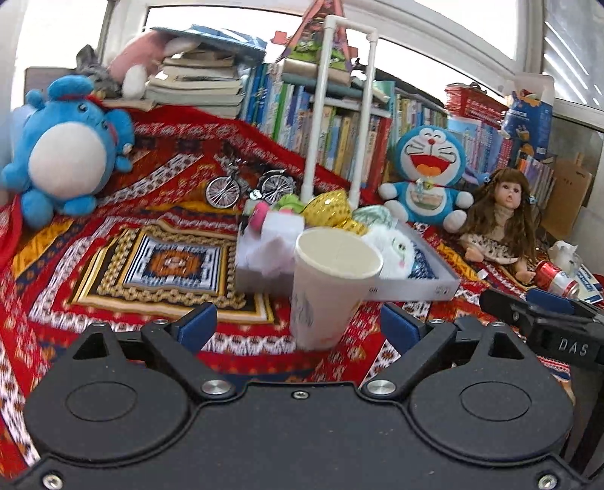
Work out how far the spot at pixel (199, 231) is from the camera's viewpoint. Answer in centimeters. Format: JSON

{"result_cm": 40.8}

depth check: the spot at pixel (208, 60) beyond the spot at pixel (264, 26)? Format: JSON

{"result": false}

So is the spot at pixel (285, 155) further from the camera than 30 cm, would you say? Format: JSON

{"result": true}

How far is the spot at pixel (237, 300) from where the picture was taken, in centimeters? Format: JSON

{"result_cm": 29.2}

